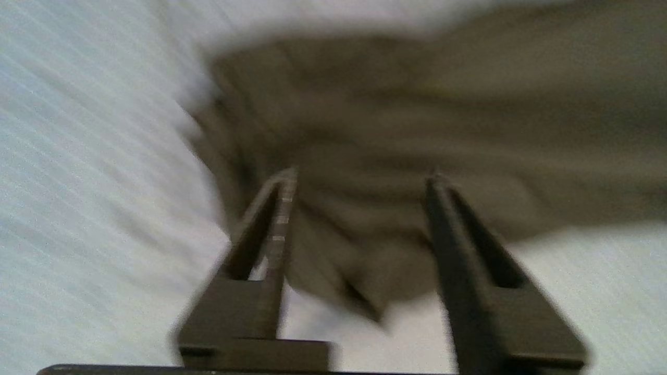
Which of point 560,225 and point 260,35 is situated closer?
point 260,35

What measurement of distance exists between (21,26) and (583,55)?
30.0 cm

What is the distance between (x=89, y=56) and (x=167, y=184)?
0.228 feet

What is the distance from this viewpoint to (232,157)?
0.18m

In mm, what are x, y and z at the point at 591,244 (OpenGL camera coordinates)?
(185, -37, -242)

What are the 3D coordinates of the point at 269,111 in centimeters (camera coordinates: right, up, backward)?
(-3.4, 4.3, -17.8)

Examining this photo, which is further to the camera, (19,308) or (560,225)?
(560,225)

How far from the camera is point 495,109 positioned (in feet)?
0.67

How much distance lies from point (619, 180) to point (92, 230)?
1.027 ft

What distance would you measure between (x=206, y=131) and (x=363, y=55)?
0.09 meters

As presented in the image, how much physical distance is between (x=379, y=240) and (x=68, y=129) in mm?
162

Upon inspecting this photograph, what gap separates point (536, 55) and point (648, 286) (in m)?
0.20

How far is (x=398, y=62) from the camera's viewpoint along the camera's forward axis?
0.18 meters

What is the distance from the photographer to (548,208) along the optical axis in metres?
0.22

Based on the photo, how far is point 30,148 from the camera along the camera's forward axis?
161 millimetres

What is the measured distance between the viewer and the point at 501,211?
193mm

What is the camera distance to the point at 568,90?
0.21m

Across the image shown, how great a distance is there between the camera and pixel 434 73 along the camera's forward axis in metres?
0.19

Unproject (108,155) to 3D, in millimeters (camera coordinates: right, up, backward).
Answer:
(-114, 18, -169)

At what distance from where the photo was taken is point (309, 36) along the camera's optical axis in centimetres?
17.6
